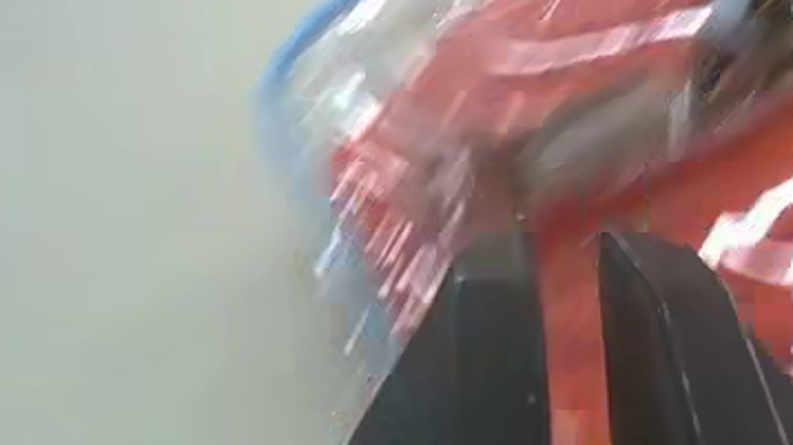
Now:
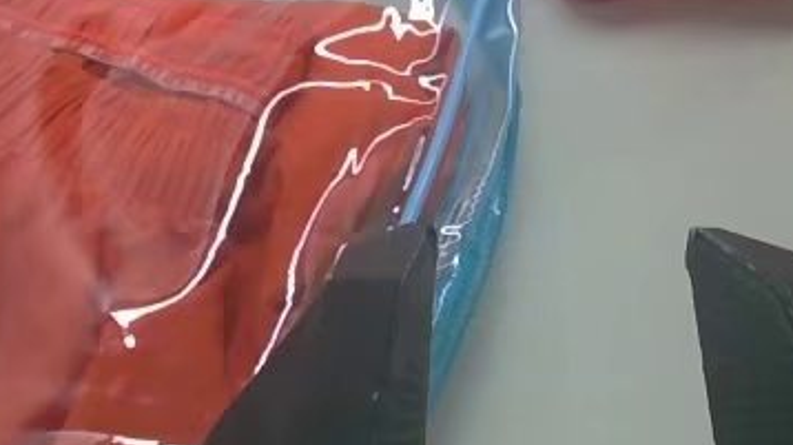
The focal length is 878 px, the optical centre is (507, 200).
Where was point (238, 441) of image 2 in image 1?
on the gripper
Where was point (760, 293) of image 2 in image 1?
on the gripper
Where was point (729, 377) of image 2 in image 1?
on the gripper
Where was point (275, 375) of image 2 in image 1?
on the gripper
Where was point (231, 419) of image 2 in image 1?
on the gripper
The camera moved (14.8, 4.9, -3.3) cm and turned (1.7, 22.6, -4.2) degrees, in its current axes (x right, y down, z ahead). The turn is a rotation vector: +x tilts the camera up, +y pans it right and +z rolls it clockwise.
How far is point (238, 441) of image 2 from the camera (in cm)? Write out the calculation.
Match in image 1: it moves with the camera, so can't triangulate
Estimated depth ≈ 6.2 cm
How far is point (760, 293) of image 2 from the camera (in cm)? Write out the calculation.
Match in image 1: it moves with the camera, so can't triangulate
Estimated depth ≈ 7.6 cm
